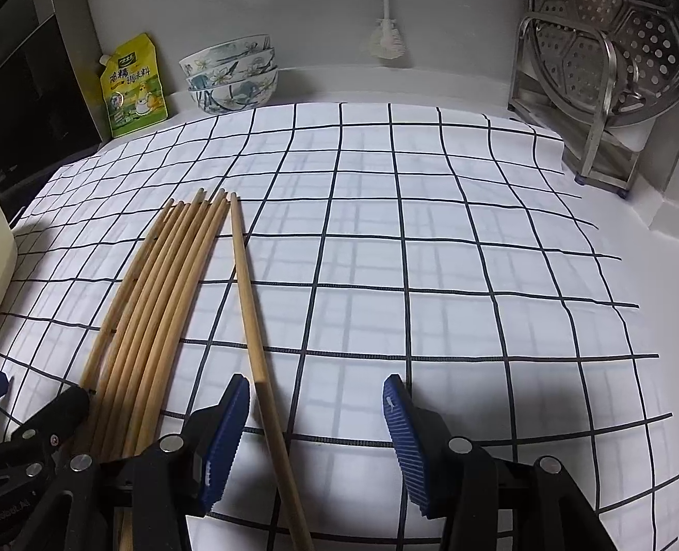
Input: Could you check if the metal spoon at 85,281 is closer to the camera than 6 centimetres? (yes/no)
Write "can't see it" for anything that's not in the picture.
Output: can't see it
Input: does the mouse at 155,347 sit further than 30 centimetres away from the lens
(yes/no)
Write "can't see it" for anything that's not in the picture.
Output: can't see it
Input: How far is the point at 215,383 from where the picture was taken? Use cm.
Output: 12.8
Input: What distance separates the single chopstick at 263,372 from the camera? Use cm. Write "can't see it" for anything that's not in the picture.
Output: 12.8
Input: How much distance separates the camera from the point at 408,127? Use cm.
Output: 27.2
